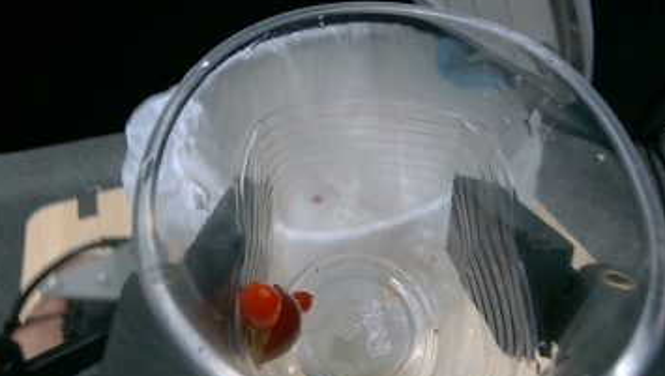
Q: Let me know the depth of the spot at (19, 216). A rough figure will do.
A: Looks like 124 cm.
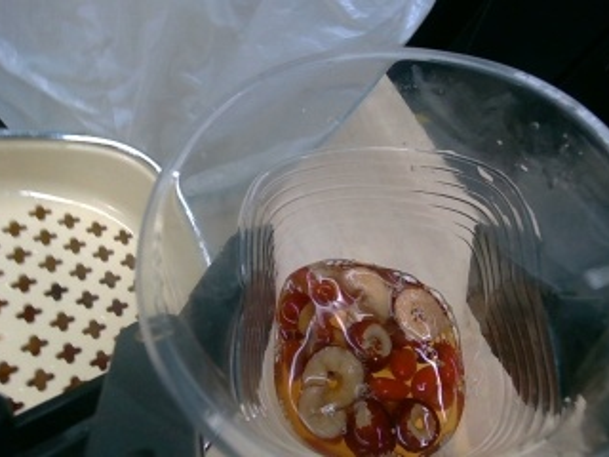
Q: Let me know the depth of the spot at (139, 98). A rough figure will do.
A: Looks like 19 cm.
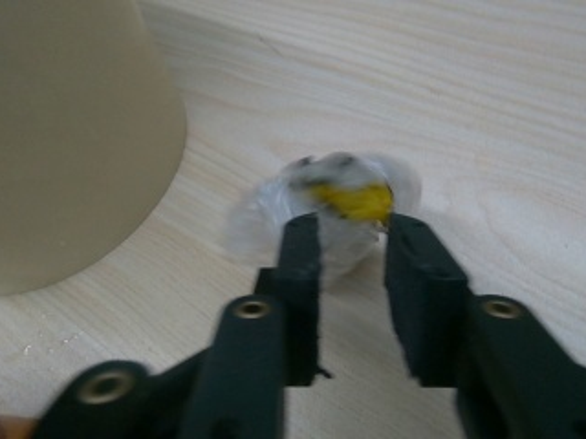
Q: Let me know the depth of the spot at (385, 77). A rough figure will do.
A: Looks like 18 cm.
